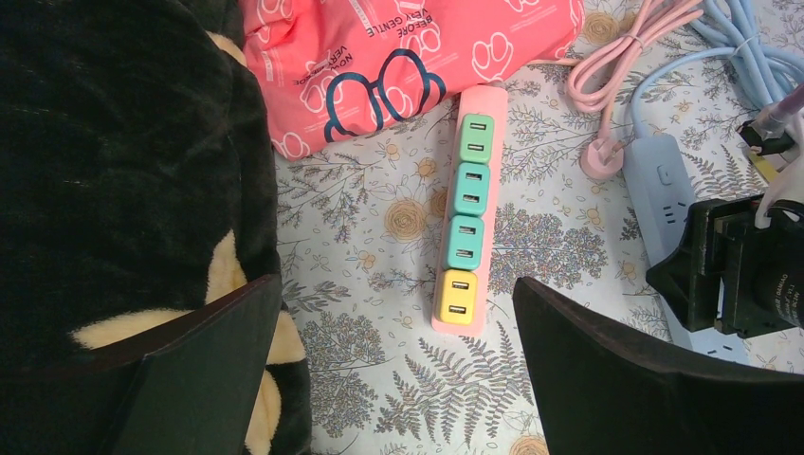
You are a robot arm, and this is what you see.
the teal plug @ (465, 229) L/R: right
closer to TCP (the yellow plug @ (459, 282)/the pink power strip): yellow plug
